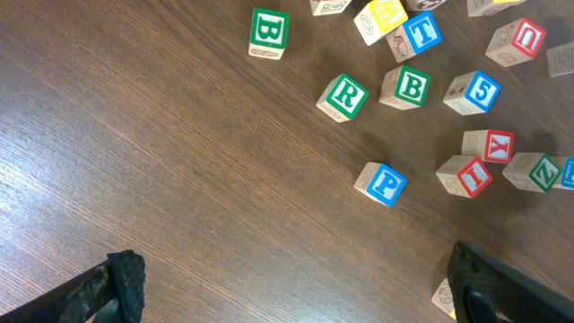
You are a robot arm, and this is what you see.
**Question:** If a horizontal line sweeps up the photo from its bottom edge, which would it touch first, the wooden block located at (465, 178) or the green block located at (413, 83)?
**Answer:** The wooden block

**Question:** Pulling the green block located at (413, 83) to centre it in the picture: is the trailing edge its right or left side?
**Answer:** Right

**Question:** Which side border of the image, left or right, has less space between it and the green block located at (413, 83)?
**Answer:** Right

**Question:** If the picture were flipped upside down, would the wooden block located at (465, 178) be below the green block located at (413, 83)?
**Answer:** No

